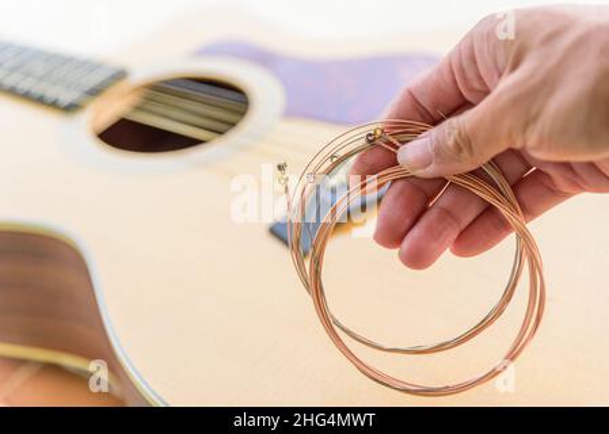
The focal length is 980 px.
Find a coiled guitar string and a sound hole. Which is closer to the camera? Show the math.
Coiled guitar string: pixel (368, 185), depth ≈ 45.1 cm
Sound hole: pixel (172, 115), depth ≈ 62.2 cm
Compare the depths: 45.1 < 62.2
Answer: coiled guitar string
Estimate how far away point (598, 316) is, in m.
0.453
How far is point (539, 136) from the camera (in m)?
0.382
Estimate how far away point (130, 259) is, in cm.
50.4
